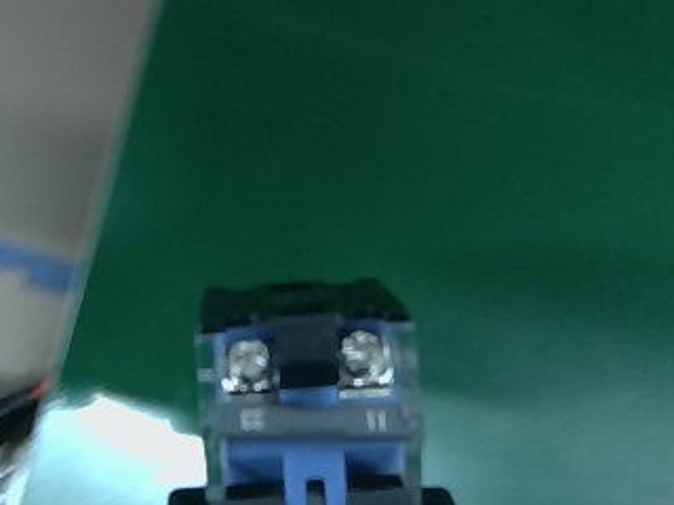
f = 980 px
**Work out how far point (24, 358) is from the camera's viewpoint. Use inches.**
10.4 inches.

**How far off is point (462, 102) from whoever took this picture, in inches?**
7.7 inches.

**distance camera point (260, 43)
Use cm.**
19.2 centimetres.

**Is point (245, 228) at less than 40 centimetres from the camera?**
Yes.

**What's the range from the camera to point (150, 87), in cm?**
19.1 centimetres.

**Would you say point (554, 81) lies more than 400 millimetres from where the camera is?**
No.

